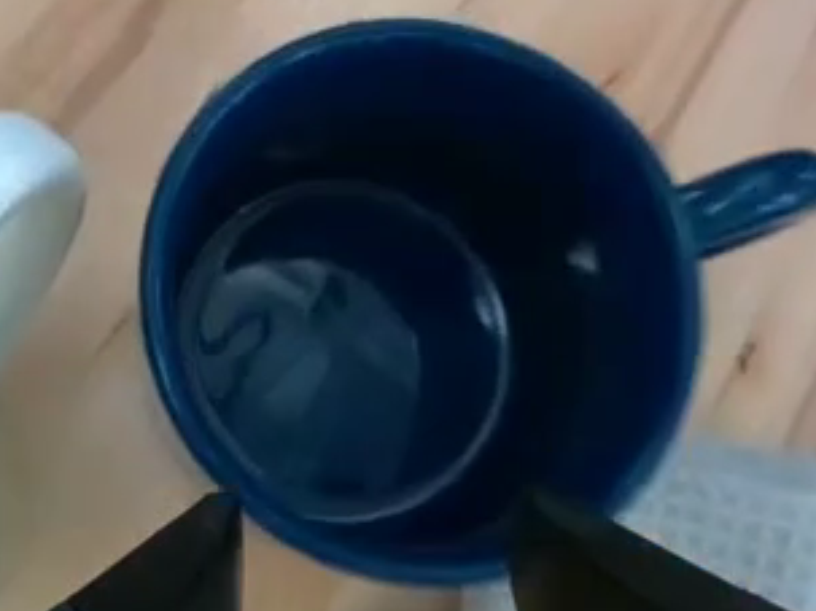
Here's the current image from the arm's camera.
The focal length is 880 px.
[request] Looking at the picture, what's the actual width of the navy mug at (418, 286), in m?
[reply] Around 0.104 meters, I'd say.
